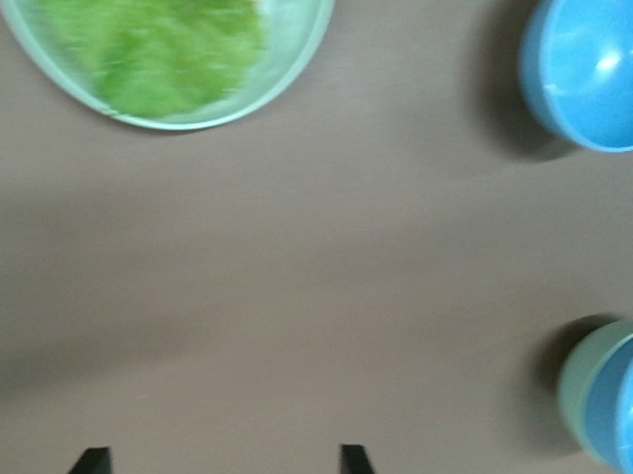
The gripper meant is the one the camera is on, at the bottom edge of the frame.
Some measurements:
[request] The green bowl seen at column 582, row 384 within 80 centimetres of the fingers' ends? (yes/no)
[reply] yes
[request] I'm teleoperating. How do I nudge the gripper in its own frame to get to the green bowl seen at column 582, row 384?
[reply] right 27.0 centimetres, down 4.8 centimetres, forward 23.9 centimetres
